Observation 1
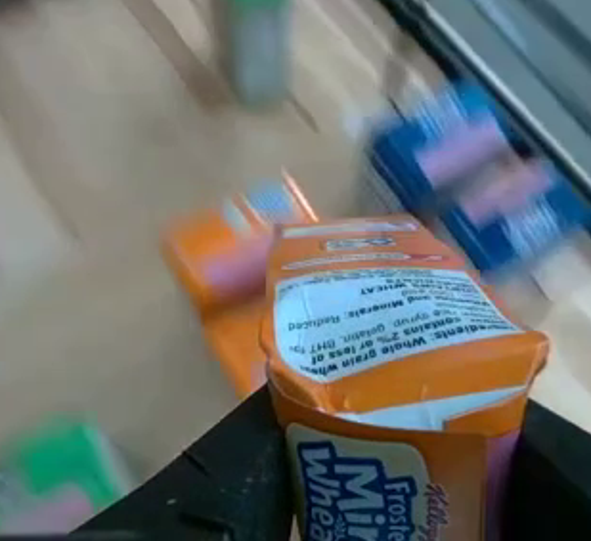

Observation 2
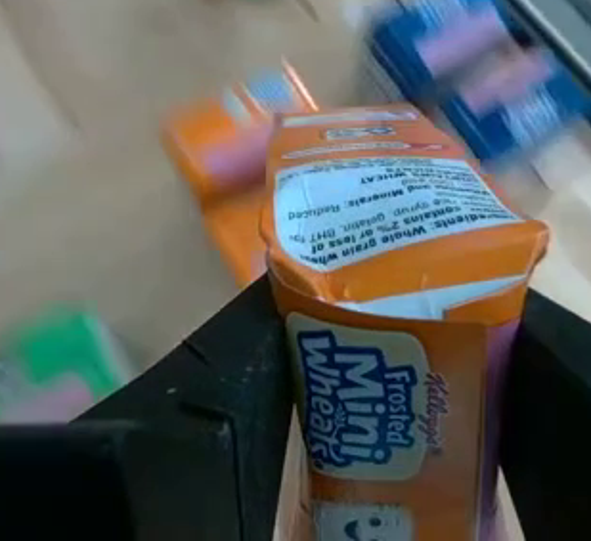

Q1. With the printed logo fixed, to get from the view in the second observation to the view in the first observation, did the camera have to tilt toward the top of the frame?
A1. yes

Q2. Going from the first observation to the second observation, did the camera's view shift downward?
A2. yes

